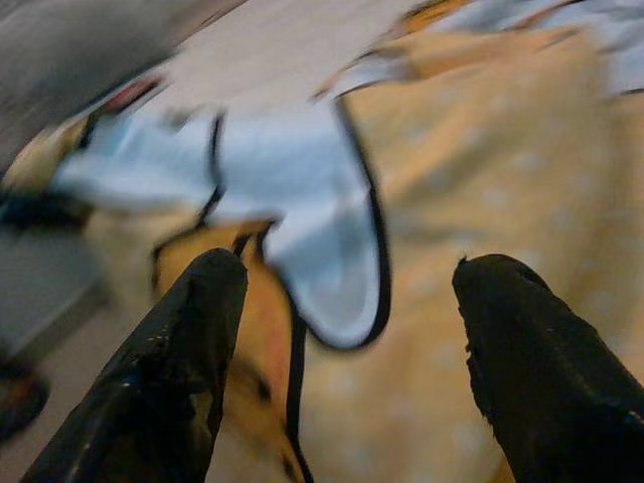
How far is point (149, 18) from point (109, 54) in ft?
0.42

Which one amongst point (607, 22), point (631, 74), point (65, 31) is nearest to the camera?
point (631, 74)

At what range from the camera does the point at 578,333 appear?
2.64 inches

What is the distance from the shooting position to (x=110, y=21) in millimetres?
916

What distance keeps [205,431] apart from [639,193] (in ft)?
0.88

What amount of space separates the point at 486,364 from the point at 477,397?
0.047 ft

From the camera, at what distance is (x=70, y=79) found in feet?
3.01

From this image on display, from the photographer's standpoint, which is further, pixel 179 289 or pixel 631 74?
pixel 631 74

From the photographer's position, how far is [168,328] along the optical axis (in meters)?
0.07

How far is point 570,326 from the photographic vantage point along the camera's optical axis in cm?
6.8

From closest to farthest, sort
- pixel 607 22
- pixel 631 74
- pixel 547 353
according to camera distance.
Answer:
pixel 547 353
pixel 631 74
pixel 607 22

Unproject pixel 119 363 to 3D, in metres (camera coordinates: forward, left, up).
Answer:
(0.061, 0.031, -0.019)

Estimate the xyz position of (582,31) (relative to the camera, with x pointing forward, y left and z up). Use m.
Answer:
(0.329, -0.212, 0.169)

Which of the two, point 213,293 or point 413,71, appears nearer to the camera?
point 213,293

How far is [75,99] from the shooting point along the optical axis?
936mm

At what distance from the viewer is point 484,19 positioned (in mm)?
481

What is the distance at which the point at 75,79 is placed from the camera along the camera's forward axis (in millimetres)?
921

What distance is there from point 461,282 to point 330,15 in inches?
34.02

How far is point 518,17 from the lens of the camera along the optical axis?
464mm

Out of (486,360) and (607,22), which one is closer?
(486,360)

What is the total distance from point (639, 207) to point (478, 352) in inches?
7.88

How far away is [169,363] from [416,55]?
0.40 m

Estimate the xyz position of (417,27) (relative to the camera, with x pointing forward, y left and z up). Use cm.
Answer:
(57.3, -13.4, 30.1)
